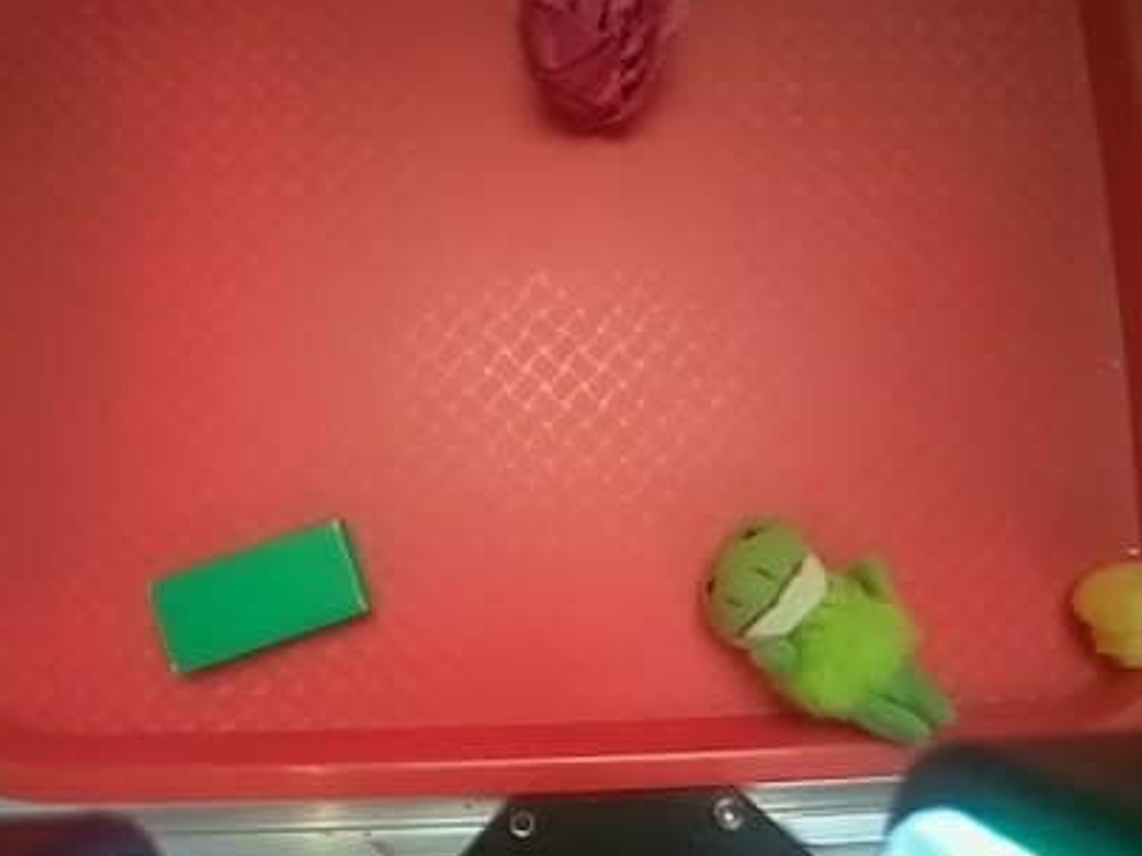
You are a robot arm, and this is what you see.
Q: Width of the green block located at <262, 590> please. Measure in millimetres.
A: 30 millimetres
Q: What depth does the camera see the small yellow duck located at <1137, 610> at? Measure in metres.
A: 0.276 metres
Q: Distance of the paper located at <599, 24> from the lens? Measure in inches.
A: 10.5 inches
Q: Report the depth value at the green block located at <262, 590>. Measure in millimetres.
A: 277 millimetres
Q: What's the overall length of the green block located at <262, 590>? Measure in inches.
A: 2.5 inches
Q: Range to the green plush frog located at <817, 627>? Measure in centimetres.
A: 26.8 centimetres
